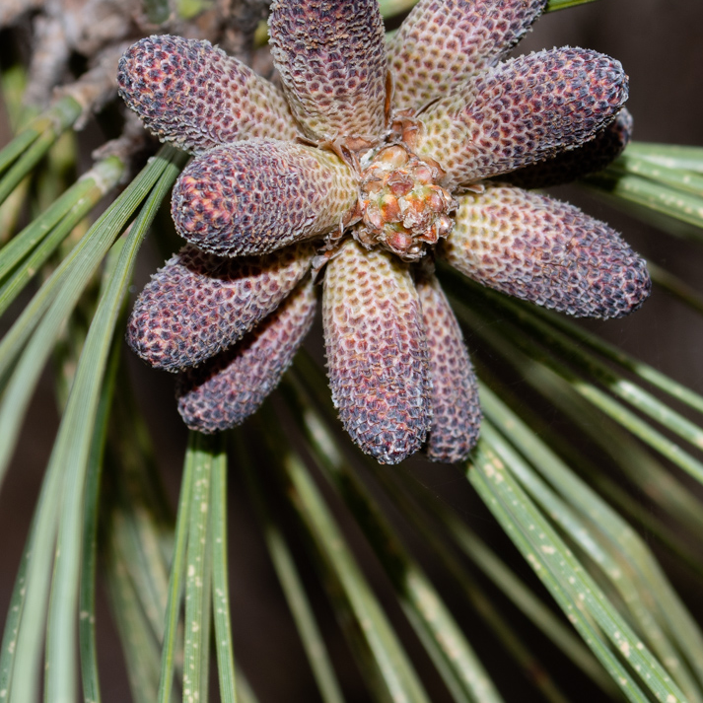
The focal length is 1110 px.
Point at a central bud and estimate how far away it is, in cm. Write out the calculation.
Location: (403, 202)
Edges: (388, 144), (416, 259)
Apparent size = √((416 − 388)² + (259 − 144)²) = 118 px
Physical size ≈ 1.1 cm
Depth = focal length × physical size / apparent size = 1110 × 1.1 / 118 = 10.3 cm
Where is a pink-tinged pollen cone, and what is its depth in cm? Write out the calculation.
Location: (377, 352)
Edges: (355, 242), (394, 462)
Apparent size = √((394 − 355)² + (462 − 242)²) = 223 px
Physical size ≈ 2.0 cm
Depth = focal length × physical size / apparent size = 1110 × 2.0 / 223 = 10.0 cm
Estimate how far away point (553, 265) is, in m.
0.099
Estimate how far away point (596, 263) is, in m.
0.099
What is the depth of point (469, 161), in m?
0.099
